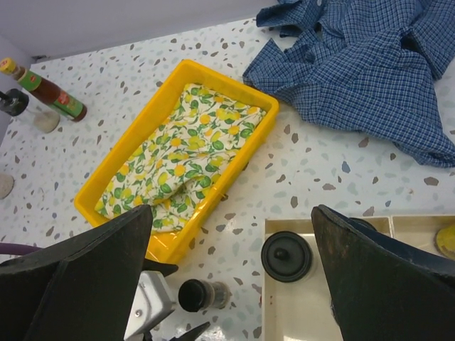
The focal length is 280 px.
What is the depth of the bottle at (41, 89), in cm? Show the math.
Physical span ≈ 4.5 cm
Opposite edges: (36, 97), (48, 80)
Span in pixels = √((48 - 36)² + (97 - 80)²) = 21 px
Depth = focal length · physical span / span in pixels = 280 · 4.5 / 21 = 60.0 cm
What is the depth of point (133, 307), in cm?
23.5
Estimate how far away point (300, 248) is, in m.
0.34
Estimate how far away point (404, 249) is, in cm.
8.5
